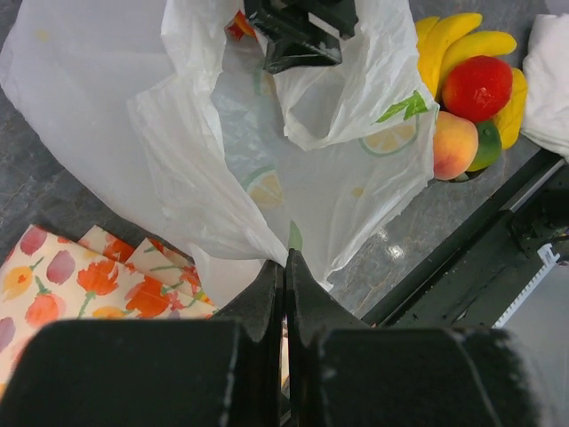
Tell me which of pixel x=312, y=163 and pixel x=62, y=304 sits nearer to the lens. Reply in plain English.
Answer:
Pixel x=62, y=304 is nearer the lens.
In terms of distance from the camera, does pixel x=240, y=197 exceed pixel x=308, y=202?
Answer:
nope
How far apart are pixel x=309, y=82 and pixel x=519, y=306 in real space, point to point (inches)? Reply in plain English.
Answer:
About 18.6 in apart.
